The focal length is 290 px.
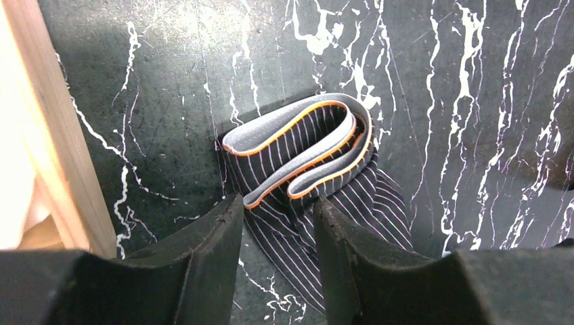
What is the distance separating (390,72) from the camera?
187 millimetres

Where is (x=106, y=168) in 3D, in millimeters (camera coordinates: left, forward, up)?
(79, 131, -1)

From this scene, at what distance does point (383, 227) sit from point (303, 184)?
6.7cm

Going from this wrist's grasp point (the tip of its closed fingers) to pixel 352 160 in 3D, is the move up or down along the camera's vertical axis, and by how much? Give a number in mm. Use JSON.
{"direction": "up", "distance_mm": 20}

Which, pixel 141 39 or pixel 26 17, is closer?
pixel 26 17

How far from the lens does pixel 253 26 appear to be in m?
0.140

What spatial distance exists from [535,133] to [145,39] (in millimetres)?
362

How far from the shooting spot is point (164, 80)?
0.428ft

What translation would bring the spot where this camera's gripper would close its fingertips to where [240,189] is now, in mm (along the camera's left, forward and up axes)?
(19, 4, 5)

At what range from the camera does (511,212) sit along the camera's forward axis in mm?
327

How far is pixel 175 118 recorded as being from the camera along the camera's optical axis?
0.138m

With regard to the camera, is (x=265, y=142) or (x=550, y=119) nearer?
(x=265, y=142)

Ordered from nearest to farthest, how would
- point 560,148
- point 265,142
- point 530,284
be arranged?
point 530,284 → point 265,142 → point 560,148

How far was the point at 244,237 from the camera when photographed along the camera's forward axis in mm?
176

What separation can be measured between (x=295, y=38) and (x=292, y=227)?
0.103 m

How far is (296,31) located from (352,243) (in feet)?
0.374

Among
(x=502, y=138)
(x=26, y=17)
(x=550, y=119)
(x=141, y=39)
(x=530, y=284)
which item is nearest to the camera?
(x=530, y=284)

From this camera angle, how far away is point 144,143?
0.442ft

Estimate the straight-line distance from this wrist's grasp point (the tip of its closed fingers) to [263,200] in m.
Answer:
0.010

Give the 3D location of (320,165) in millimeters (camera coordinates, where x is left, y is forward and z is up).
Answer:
(-20, 153, 0)

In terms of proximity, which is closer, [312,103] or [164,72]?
[164,72]

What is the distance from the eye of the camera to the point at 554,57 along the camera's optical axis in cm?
26.7

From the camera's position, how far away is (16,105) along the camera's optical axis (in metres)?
0.073

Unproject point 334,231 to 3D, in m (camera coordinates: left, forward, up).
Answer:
(-0.017, 0.094, -0.021)

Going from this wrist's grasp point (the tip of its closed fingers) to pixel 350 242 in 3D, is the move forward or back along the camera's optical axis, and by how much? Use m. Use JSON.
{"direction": "back", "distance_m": 0.066}

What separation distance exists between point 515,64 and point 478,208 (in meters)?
0.137

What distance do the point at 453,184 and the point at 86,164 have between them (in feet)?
0.888
